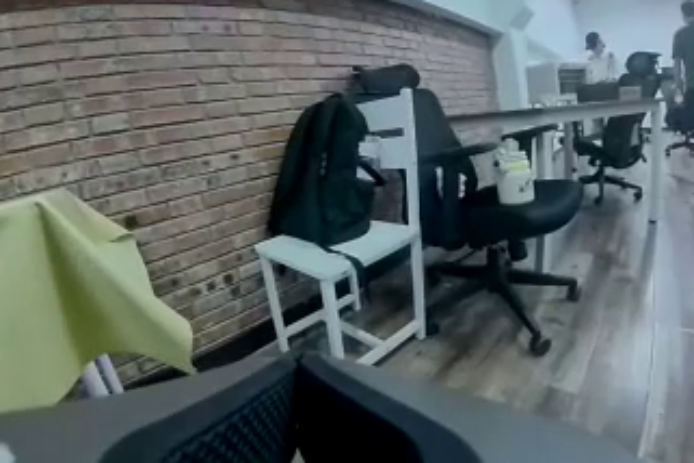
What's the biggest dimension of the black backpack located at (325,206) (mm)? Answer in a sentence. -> At full length, the black backpack located at (325,206) measures close to 465 millimeters.
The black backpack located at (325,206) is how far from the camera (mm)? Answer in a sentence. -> The image puts the black backpack located at (325,206) at a depth of 983 millimeters.
